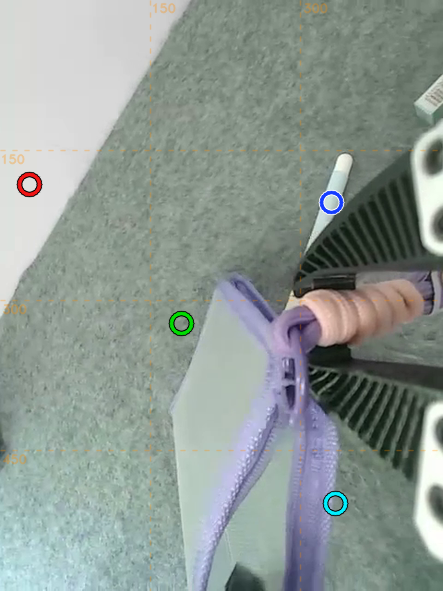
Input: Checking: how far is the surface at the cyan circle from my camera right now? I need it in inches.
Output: Approx. 11.0 inches
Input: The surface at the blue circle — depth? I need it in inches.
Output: Approx. 12.0 inches
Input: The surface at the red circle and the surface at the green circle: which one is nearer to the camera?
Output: The surface at the green circle
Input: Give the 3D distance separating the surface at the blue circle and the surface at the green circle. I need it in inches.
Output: Approx. 6.4 inches
